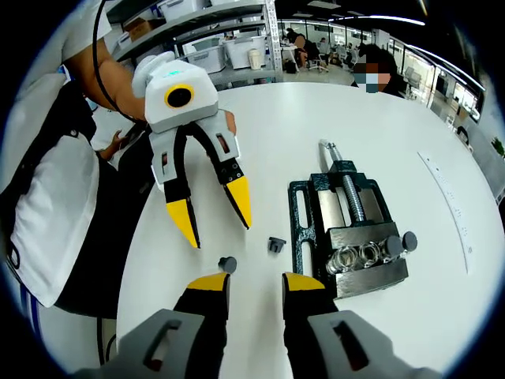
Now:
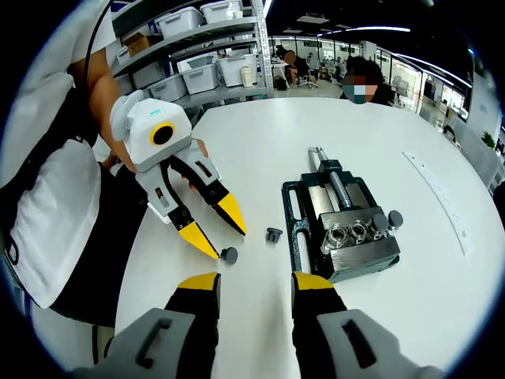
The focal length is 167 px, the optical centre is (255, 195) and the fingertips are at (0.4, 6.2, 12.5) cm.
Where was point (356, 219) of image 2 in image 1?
[369, 239]
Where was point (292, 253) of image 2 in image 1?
[295, 267]
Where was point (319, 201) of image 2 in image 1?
[329, 210]
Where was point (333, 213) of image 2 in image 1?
[343, 228]
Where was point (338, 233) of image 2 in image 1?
[346, 255]
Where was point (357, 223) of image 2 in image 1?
[368, 244]
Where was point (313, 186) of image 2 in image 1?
[323, 190]
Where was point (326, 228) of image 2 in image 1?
[334, 247]
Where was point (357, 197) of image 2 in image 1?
[370, 206]
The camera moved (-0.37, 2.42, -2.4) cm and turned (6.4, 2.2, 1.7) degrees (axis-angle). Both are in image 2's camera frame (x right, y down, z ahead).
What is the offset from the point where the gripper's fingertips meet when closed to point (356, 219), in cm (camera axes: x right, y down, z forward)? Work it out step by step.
Same point in image 1: (369, 239)
Lens distortion: too large to triangulate
Estimated depth ~ 14.4 cm
Right of the camera ~ 10.2 cm
Down from the camera ~ 2.5 cm
Offset = (right, down, depth) - fingertips = (10.2, 2.5, 14.4) - (0.4, 6.2, 12.5) = (9.8, -3.7, 1.9) cm
Is that point where the fingertips would close? no
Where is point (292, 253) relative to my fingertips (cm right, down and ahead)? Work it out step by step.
Same point in image 1: (295, 267)
Lens distortion: small
Without the rotation = (295, 267) rotated by (-6.4, -2.2, -1.7) degrees = (293, 288)
Disparity in y = 288 - 253 = 35 px
Pixels from centre = 288 - 195 = 93 px
Depth = (focal length * move down - pixels from centre * move ahead) / disparity = (167 * 2.42 - 93 * (-2.4)) / 35 = (404.14 - (-223.2)) / 35 = 627.34 / 35 = 17.9 cm
Right of the camera ~ 4.2 cm
Down from the camera ~ 6.7 cm
Offset = (right, down, depth) - fingertips = (4.2, 6.7, 17.9) - (0.4, 6.2, 12.5) = (3.8, 0.5, 5.4) cm
Is that point where the fingertips would close? no
